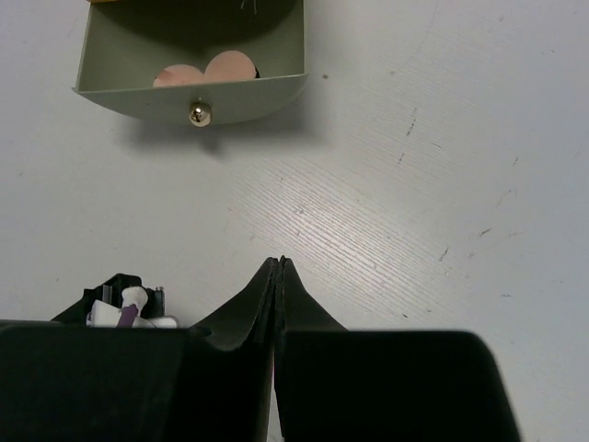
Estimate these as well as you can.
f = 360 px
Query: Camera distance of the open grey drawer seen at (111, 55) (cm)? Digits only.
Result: 36.2
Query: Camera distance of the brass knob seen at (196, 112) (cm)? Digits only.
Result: 34.0
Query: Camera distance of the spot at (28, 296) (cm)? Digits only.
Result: 38.8
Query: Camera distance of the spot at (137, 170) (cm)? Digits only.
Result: 40.6
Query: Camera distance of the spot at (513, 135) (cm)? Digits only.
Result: 35.6
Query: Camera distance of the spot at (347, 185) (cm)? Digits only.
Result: 36.8
